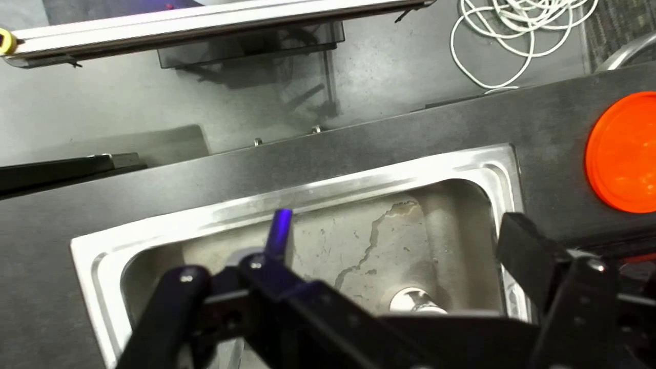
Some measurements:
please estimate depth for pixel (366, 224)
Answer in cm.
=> 60.1
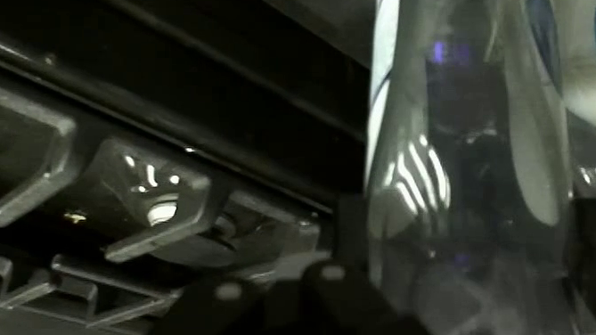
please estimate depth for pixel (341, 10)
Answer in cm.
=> 30.2
